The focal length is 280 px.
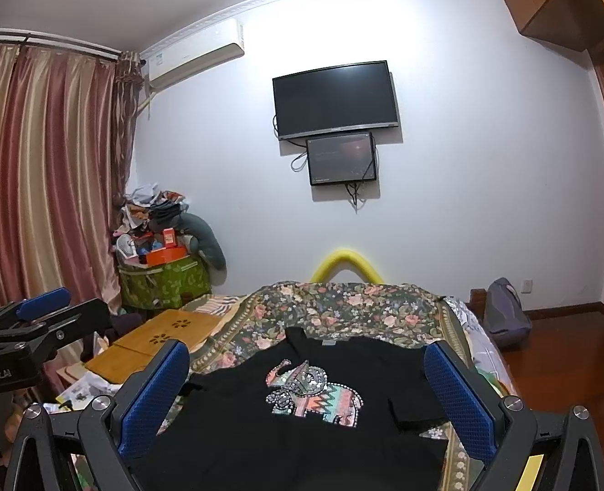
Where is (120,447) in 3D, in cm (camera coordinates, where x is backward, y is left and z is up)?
(-5.3, 5.3, -5.7)

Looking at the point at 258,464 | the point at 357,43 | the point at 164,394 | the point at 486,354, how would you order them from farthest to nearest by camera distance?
the point at 357,43
the point at 486,354
the point at 258,464
the point at 164,394

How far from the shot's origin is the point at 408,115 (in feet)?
4.87

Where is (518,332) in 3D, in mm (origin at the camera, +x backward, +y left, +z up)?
(-1138, -1169, -445)

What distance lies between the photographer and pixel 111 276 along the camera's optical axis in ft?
5.69

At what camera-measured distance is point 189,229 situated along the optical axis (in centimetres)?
180.3

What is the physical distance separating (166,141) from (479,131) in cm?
224.7

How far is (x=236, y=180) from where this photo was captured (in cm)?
187.5

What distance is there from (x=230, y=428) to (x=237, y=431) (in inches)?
0.48

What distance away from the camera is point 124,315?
3.656ft

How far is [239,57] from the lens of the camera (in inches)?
66.48

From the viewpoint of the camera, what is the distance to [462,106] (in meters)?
1.37

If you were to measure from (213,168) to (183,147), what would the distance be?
344 mm

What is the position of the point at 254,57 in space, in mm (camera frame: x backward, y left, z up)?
(-1664, 340, 1346)

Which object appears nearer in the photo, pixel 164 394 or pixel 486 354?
pixel 164 394

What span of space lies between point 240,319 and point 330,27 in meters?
1.86

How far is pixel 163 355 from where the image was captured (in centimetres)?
9.4

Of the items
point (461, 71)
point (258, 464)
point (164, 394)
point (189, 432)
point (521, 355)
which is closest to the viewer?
point (164, 394)

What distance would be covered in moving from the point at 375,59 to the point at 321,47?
0.36 metres

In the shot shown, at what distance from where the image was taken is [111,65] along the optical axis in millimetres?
1639

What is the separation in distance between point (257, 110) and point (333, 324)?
4.972 ft

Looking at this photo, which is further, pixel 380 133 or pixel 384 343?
pixel 380 133

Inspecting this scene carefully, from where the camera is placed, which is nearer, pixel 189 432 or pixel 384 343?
pixel 189 432
